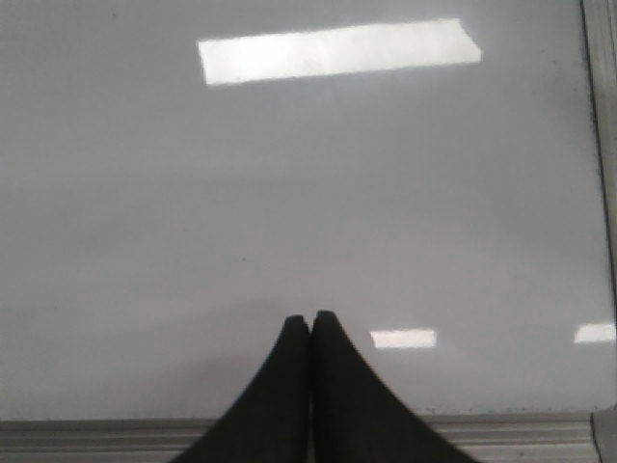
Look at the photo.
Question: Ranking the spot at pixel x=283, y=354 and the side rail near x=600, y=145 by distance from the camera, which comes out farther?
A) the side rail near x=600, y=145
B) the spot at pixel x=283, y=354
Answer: A)

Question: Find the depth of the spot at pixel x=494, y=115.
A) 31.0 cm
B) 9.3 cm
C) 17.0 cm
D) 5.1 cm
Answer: C)

